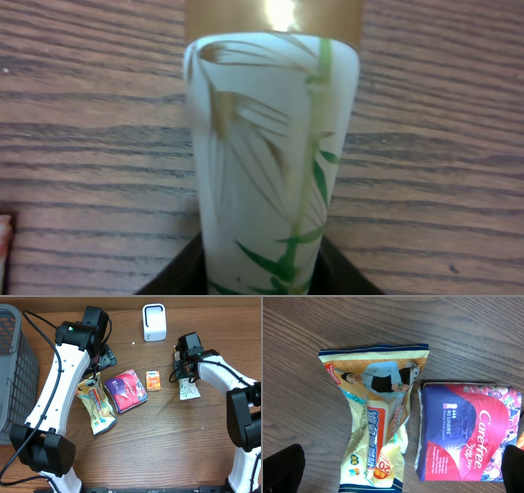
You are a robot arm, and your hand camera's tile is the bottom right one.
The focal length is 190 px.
Q1. How wide does the purple Carefree pack at [468, 431] measure (millimetres)? A rough figure will do.
A1. 119

Q2. Could you estimate how far the yellow snack packet at [376, 417] is from the camera (millimetres)? A rough figure will do.
A2. 209

